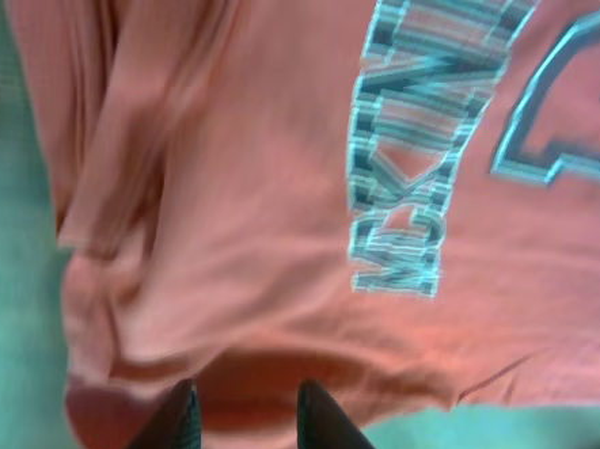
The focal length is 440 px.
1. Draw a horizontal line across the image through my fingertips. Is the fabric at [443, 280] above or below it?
The fabric at [443, 280] appears above the fingertips in the image.
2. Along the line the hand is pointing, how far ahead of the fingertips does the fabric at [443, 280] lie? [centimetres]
10.6 centimetres more.
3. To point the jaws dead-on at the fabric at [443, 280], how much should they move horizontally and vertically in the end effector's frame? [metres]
It's 0.089 metres right and 0.032 metres down in the gripper's frame.
